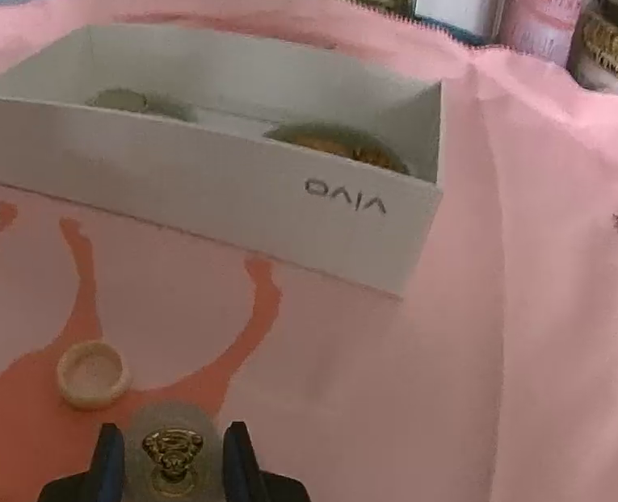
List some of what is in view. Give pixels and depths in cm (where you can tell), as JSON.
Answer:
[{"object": "white open box", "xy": [216, 177], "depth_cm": 16.1}, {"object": "cream ring", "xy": [93, 375]}, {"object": "gold ornament", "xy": [174, 468], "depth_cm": 11.2}]

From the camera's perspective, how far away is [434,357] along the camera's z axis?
0.156 meters

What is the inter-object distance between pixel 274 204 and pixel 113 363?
0.072 meters

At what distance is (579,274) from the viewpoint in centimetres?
19.9

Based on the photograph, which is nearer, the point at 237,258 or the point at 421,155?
the point at 237,258

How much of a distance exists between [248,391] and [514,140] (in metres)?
0.226

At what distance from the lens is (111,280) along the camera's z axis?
161mm

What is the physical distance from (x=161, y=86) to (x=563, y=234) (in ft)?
0.702

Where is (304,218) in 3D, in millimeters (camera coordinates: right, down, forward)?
(-1, -11, 163)

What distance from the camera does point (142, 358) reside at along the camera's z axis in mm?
140

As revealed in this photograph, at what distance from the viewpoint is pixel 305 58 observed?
0.723 feet

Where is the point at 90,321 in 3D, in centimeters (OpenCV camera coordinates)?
(-7.0, 2.2, 14.7)

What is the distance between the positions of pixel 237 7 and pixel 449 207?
181 mm

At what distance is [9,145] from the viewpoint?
0.574ft

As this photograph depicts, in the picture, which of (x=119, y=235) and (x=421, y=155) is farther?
(x=421, y=155)

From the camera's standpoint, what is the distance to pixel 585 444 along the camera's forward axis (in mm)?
140

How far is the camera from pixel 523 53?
31.1 cm

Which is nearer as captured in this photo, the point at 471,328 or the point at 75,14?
the point at 471,328
